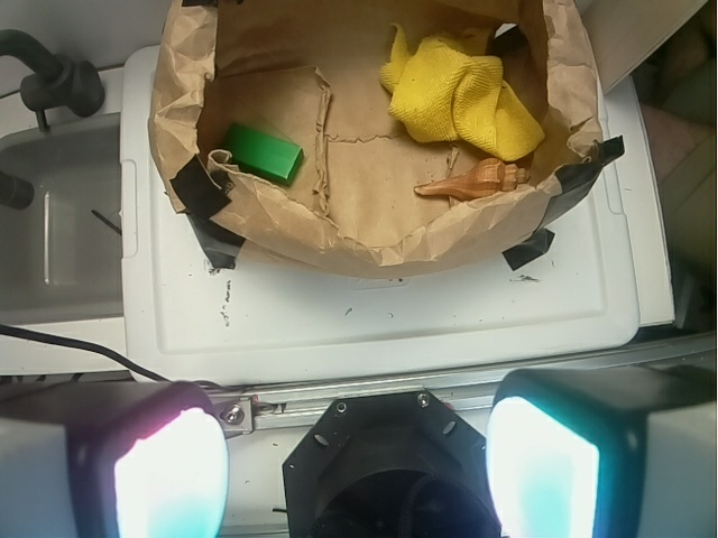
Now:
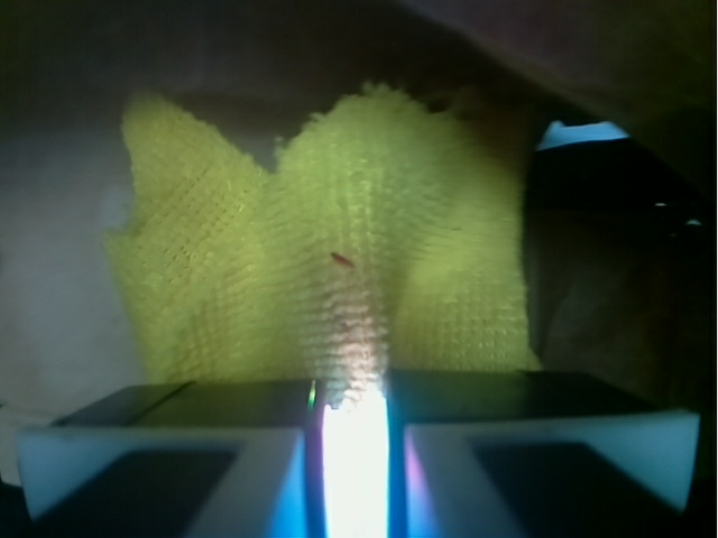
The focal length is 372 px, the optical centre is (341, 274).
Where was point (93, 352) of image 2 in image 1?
[364, 115]
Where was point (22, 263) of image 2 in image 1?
[339, 91]
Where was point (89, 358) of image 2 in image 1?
[363, 116]
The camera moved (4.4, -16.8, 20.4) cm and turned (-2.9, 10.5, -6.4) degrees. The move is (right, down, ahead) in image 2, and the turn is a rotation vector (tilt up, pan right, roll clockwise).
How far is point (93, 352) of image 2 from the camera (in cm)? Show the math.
Match in image 1: (364, 115)
Lens distortion: too large to triangulate
Estimated depth ≈ 9.3 cm
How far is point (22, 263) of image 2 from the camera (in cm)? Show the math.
Match in image 1: (339, 91)
Lens distortion: too large to triangulate
Estimated depth ≈ 9.0 cm
